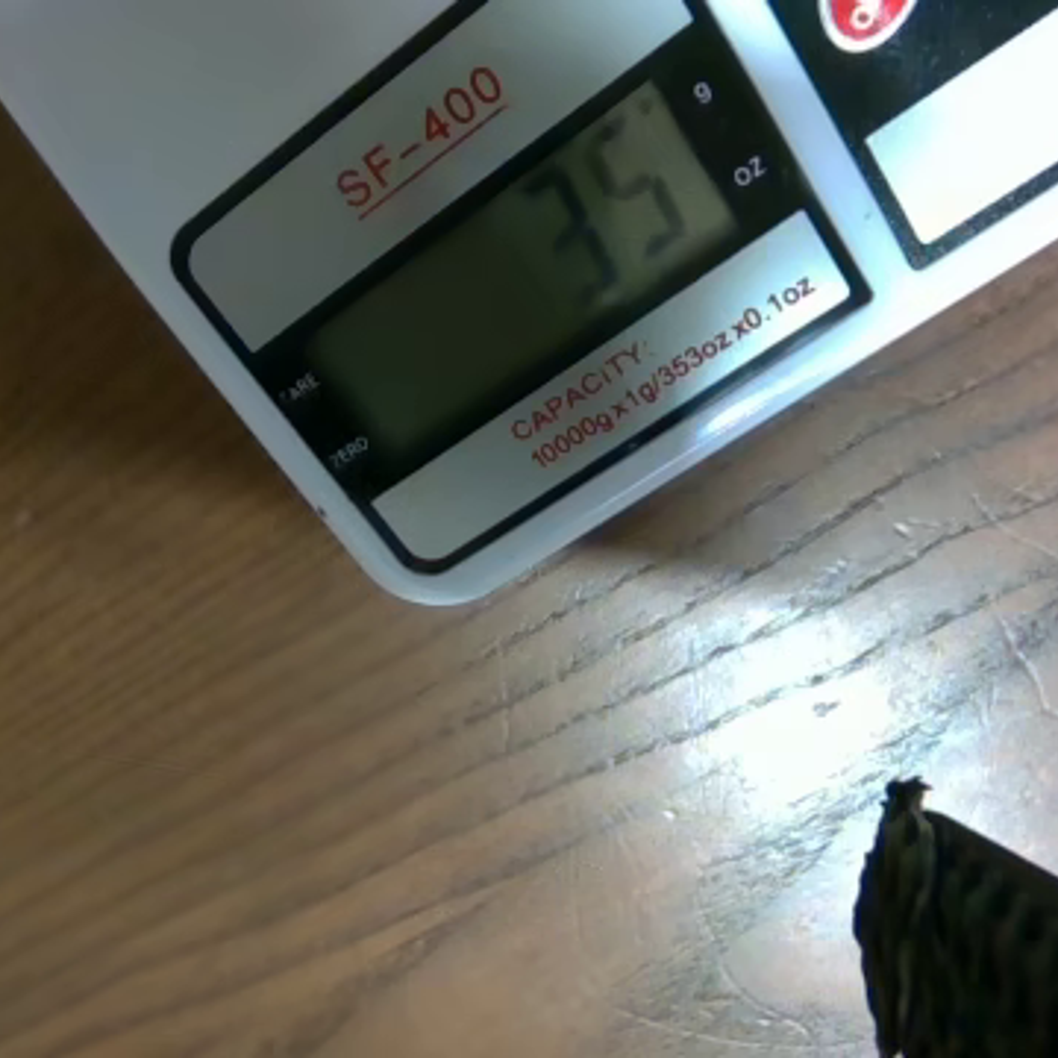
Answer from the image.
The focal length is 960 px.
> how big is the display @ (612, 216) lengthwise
51 millimeters
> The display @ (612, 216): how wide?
19 millimeters
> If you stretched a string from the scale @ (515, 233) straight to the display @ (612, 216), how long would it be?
12 millimeters
